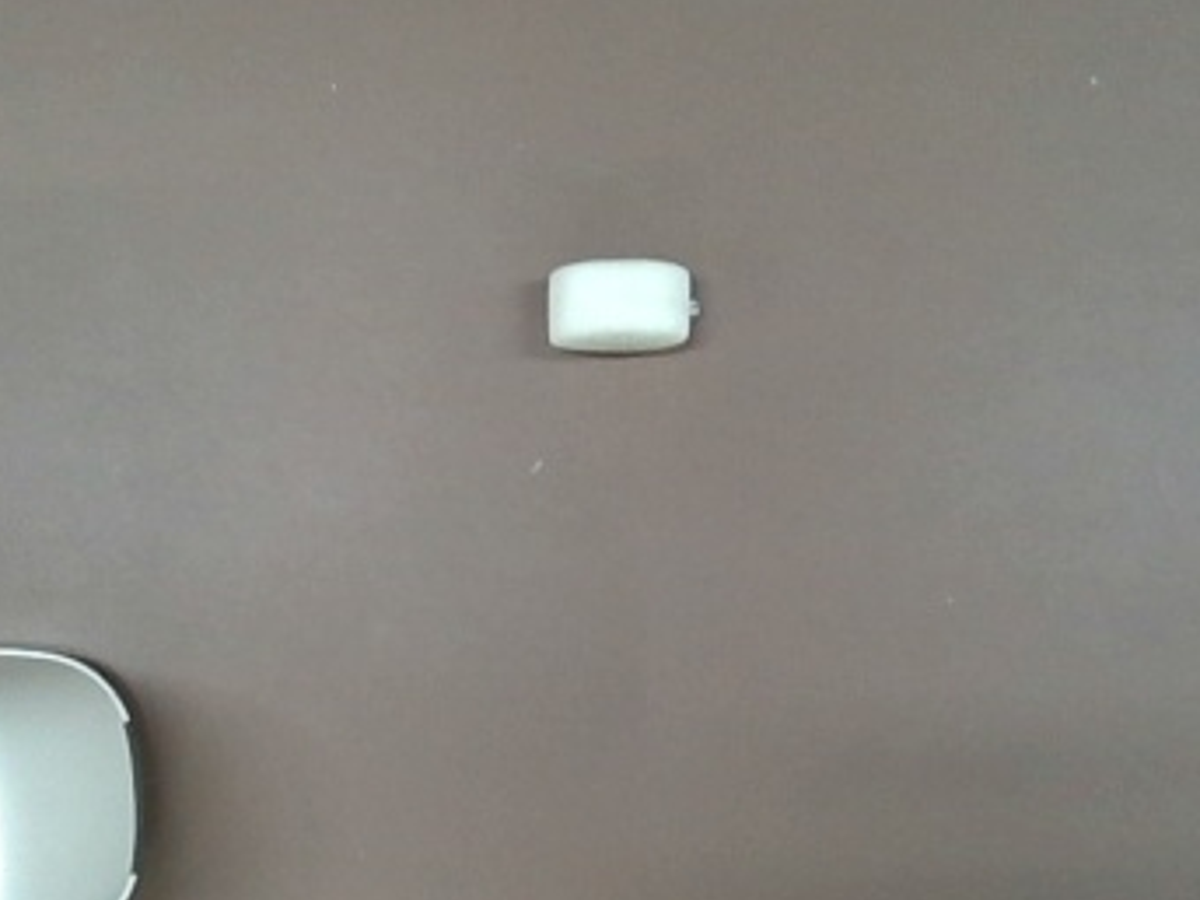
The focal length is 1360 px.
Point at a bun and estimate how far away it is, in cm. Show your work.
Pixel: (620, 306)
Endpoints: (547, 308), (697, 308)
Size in the image = 697 − 547 = 150 px
Real size ≈ 6.5 cm
Depth = focal length × real size ÷ size in the image = 1360 × 6.5 ÷ 150 = 58.9 cm
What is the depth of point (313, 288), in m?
0.62
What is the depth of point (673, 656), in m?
0.62
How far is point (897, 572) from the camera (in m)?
0.62
